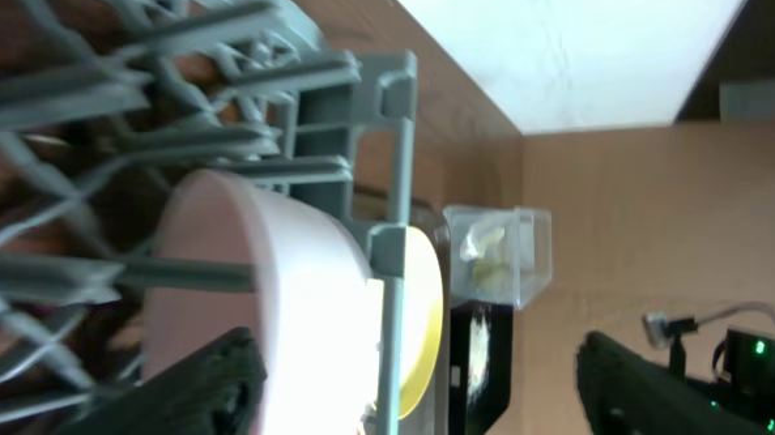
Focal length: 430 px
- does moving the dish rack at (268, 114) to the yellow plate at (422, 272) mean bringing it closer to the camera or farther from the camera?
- farther
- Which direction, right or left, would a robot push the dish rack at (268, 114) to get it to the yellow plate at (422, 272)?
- right
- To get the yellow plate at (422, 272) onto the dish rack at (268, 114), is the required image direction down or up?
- up
